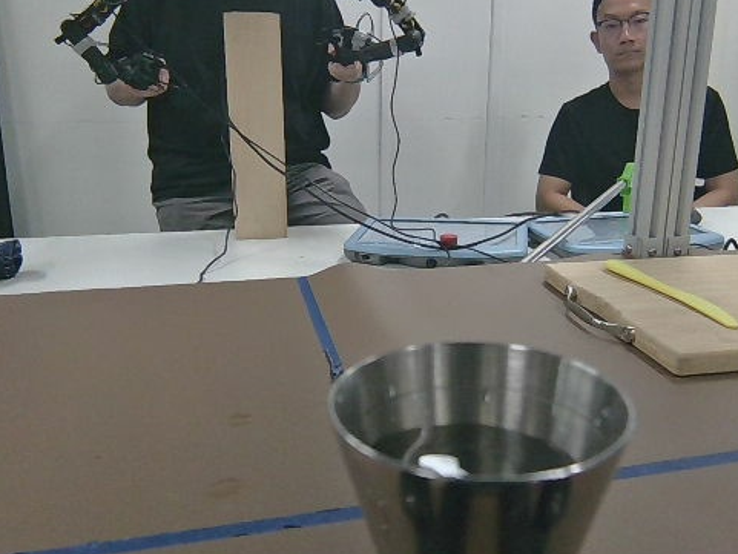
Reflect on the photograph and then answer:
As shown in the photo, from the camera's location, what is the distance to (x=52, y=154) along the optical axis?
7.863 ft

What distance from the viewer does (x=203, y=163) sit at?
1627 millimetres

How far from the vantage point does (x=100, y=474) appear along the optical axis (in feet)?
1.275

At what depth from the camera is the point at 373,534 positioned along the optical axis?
115 millimetres

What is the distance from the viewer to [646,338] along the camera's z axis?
1.716 feet

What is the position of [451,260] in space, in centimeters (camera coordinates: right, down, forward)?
(12.9, -2.6, 110.1)

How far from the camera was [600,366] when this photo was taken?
0.511 meters

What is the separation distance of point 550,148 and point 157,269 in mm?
1290

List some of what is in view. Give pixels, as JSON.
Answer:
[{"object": "small grey steel hourglass jigger", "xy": [481, 478]}]

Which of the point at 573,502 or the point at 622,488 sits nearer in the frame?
the point at 573,502

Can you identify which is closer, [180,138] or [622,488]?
[622,488]

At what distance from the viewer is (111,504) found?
364mm

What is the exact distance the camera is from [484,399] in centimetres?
13.7

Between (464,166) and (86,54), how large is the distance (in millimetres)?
1655

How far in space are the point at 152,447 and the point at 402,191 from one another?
7.714 feet

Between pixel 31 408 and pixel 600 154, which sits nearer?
pixel 31 408

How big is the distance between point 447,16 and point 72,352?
231.3 cm

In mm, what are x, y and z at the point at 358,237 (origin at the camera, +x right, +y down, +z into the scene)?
(-18, -68, 1207)
